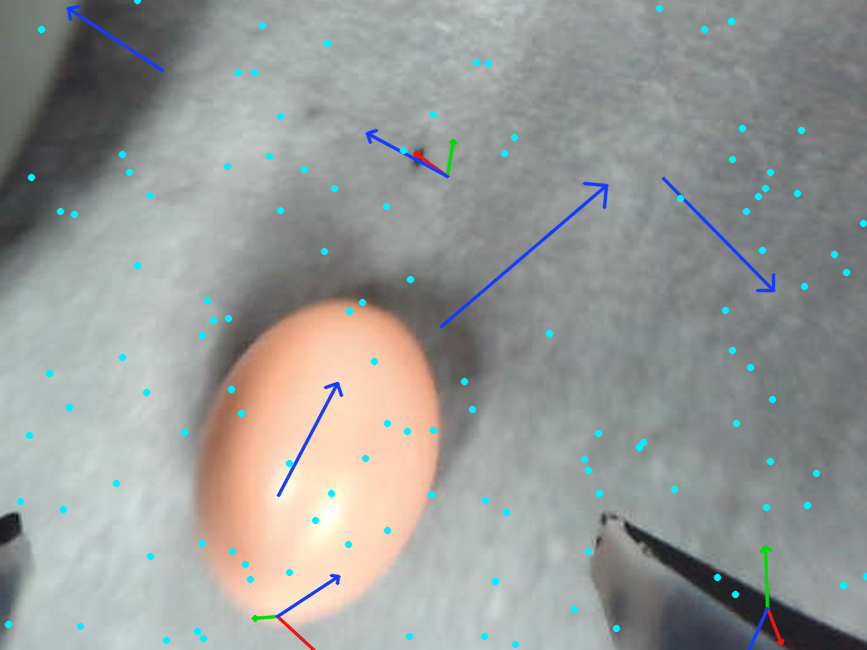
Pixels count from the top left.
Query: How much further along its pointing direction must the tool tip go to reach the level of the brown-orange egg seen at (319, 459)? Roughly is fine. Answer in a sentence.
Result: Projected onto the approach axis, the distance from the fingertips to the brown-orange egg seen at (319, 459) comes to 1 cm.
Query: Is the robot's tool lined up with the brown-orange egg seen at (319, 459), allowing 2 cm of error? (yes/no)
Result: Yes.
